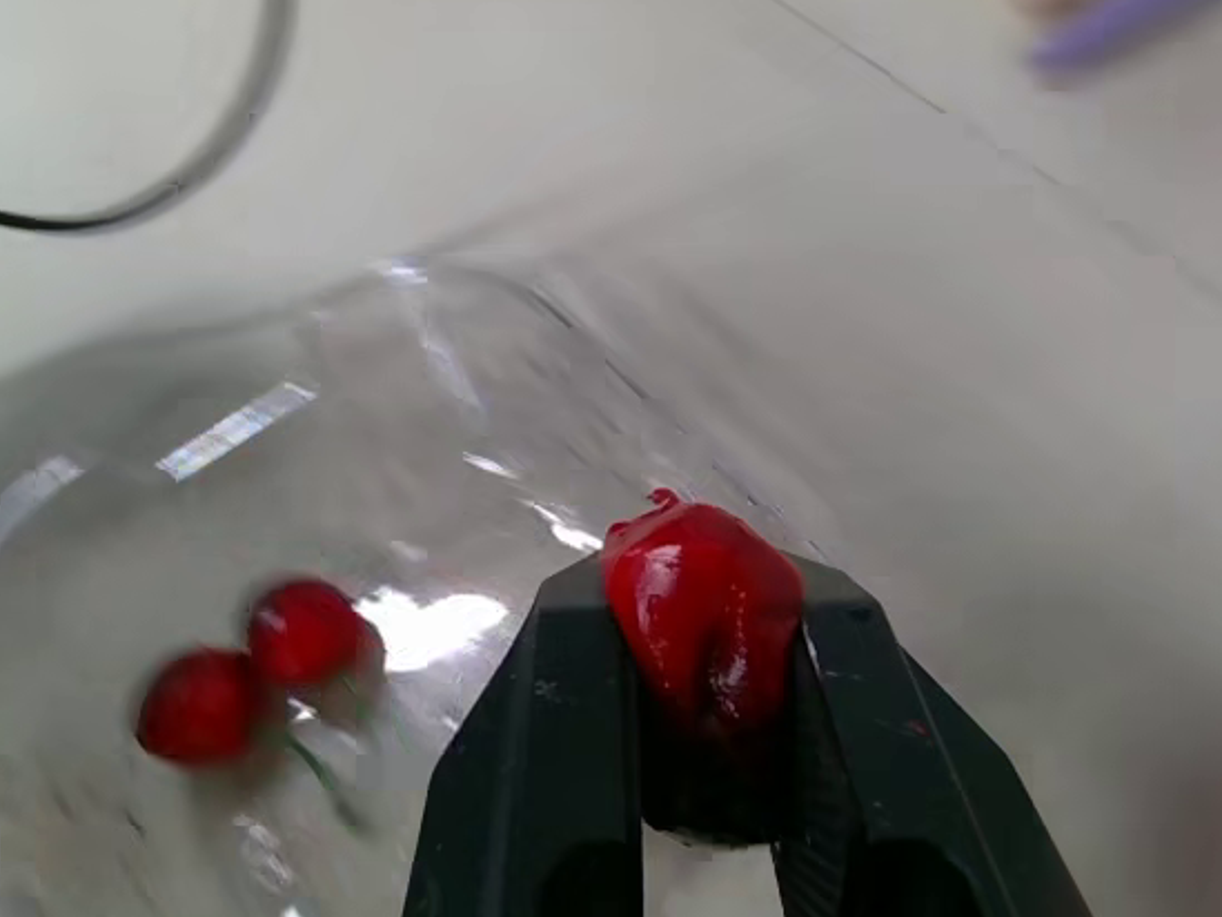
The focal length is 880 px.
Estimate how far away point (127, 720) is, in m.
0.249
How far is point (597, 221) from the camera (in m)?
0.320
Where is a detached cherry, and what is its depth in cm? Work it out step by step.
Position in the image: (201, 706)
Edge pixels: (185, 763), (218, 650)
Apparent span = √((218 − 185)² + (763 − 650)²) = 118 px
Actual span ≈ 2.9 cm
Depth = focal length × actual span / apparent span = 880 × 2.9 / 118 = 21.6 cm
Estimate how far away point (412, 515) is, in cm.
26.7
